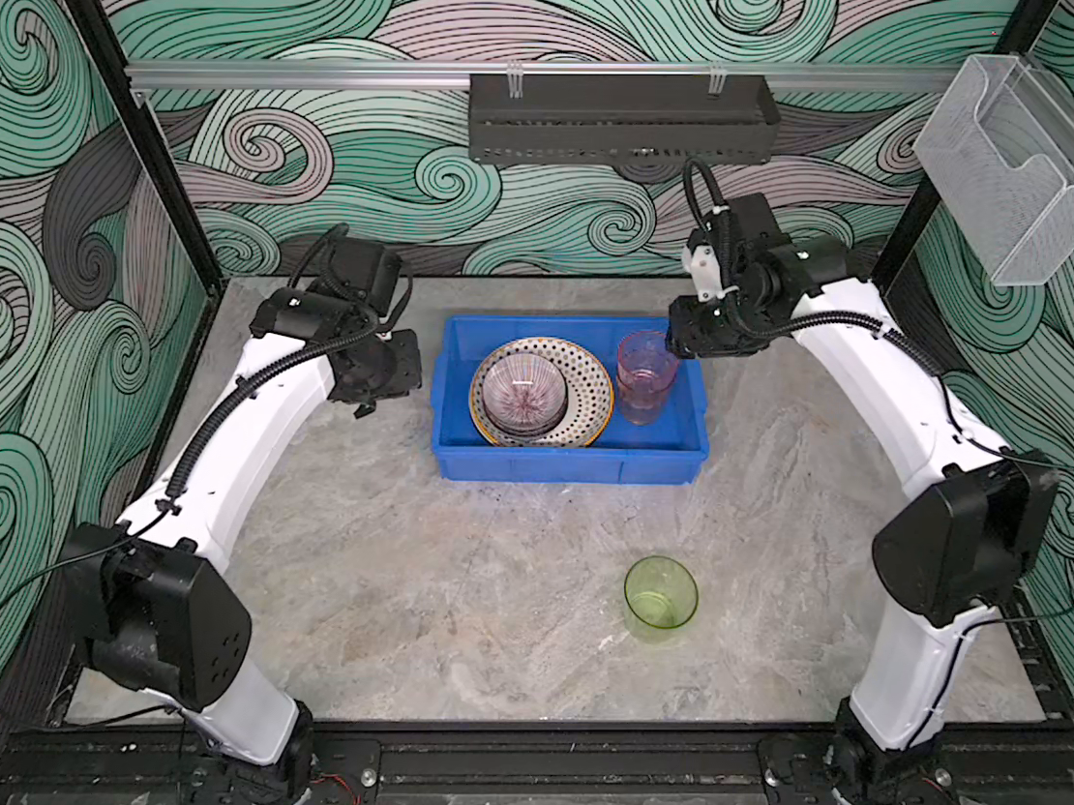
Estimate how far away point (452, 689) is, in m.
0.811
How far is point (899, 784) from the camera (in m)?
0.681
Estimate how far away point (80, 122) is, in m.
0.908
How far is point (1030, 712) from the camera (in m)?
0.797
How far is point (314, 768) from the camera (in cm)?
74.8
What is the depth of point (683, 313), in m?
0.769
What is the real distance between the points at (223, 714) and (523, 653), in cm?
38.9
